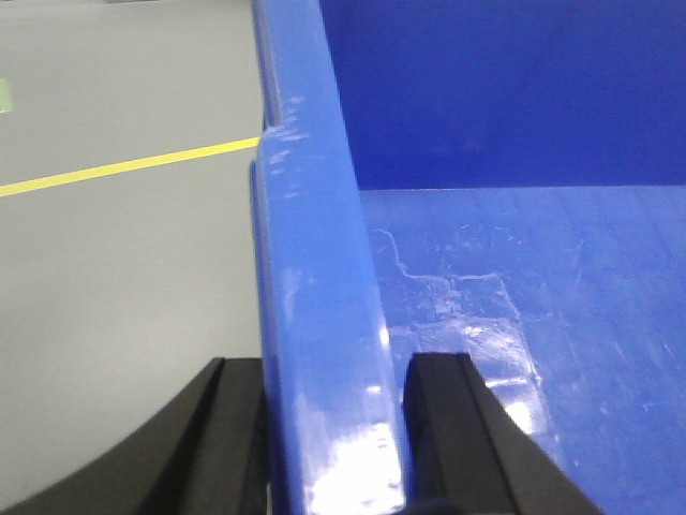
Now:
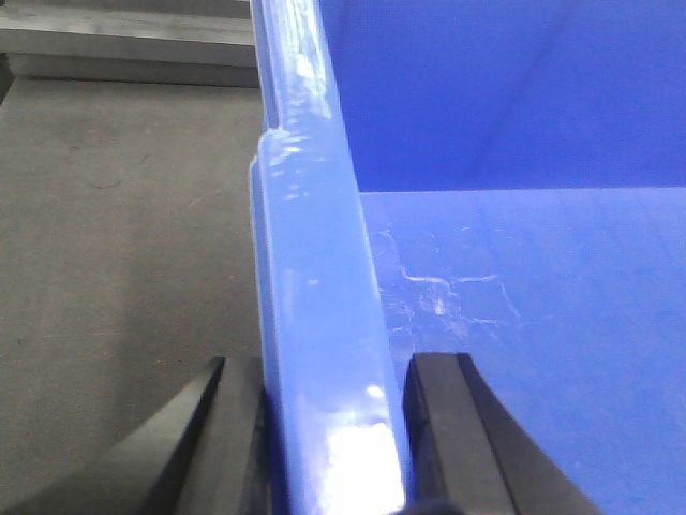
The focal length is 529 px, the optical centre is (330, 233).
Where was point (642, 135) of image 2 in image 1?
[643, 133]
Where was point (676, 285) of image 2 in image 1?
[677, 284]
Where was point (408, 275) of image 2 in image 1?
[408, 273]
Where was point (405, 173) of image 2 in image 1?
[405, 170]
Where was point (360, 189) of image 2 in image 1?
[360, 188]
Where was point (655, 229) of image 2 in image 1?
[655, 227]
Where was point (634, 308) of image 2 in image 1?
[634, 306]
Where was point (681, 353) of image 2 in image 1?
[681, 351]
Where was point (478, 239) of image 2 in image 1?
[478, 237]
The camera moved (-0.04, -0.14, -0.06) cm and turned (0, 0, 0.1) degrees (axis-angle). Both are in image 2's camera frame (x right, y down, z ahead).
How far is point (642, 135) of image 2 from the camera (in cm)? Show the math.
Same point in image 1: (643, 133)
Lens distortion: small
Corrected for the turn = (643, 133) rotated by (0, 0, -0.1) degrees = (643, 132)
Disparity in y = 132 - 135 = -3 px, too small to triangulate
Depth ~ 31.8 cm
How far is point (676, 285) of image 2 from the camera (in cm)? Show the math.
Same point in image 1: (677, 284)
Lens distortion: small
Corrected for the turn = (677, 284) rotated by (0, 0, -0.1) degrees = (677, 283)
Disparity in y = 283 - 285 = -2 px, too small to triangulate
Depth ~ 33.2 cm
